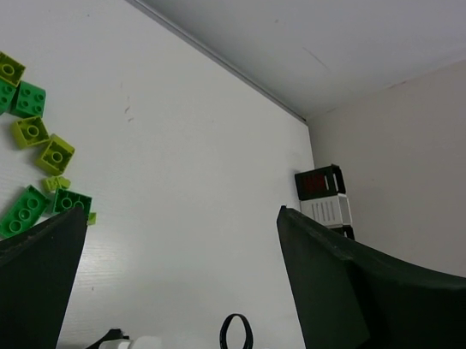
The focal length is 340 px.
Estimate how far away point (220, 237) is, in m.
0.641
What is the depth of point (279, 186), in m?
0.876
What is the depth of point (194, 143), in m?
0.650
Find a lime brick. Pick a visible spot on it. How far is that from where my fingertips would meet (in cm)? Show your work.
Where the fingertips would meet: pixel (179, 214), depth ≈ 14.9 cm
Lime brick: pixel (29, 130), depth ≈ 39.9 cm
Ahead = object depth − fingertip depth = 39.9 − 14.9 = 25.0 cm
Right of the fingertips ≈ -19.1 cm
Down from the fingertips ≈ -7.0 cm
Distance = √(ahead² + right² + down²) = √(25.0² + (-19.1)² + (-7.0)²) = 32.2 cm
